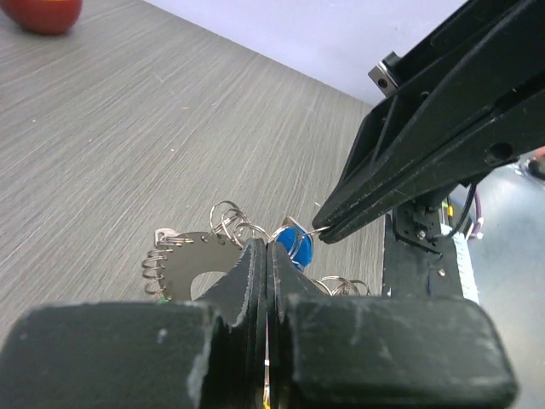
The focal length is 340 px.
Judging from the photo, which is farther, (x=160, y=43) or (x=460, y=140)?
(x=160, y=43)

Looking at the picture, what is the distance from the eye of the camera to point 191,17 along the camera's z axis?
69.0 centimetres

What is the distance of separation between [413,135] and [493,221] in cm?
49.5

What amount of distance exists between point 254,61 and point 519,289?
0.570 metres

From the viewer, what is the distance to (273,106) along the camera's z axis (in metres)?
0.553

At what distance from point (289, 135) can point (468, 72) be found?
402 millimetres

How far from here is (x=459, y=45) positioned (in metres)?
0.137

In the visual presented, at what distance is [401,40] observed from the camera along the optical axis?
24.36 inches

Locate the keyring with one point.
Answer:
[189, 271]

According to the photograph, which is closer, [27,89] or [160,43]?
[27,89]

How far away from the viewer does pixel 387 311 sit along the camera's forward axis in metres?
0.034

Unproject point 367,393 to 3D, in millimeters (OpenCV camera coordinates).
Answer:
(8, 16, 29)

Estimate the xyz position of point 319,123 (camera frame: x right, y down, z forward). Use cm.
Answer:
(7.9, -14.1, 56.7)

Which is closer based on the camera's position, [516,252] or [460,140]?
[460,140]

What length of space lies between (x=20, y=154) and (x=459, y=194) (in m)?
0.613

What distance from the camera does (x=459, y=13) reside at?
13.6 centimetres

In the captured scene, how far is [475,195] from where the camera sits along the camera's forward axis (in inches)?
21.75

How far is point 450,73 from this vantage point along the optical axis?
0.411 ft
